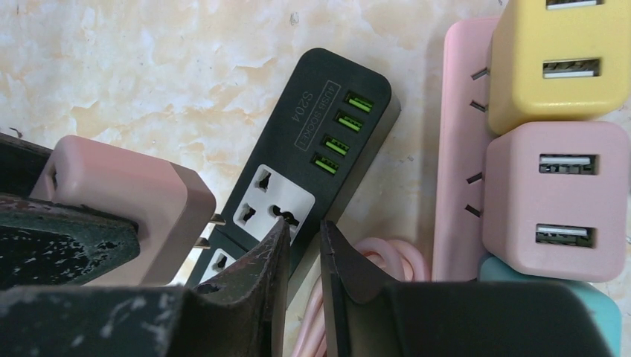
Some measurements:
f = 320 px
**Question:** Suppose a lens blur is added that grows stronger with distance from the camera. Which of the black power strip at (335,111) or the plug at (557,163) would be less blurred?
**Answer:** The plug

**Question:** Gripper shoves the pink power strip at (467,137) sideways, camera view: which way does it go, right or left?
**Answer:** Right

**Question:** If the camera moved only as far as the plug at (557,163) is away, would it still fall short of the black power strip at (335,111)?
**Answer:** Yes

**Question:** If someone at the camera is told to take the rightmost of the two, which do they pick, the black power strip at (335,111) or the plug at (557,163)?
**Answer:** The plug

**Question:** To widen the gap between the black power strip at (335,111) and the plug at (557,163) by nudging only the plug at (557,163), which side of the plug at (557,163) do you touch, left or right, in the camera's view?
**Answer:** Left

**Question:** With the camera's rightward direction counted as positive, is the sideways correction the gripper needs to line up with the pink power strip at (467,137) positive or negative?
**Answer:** Positive

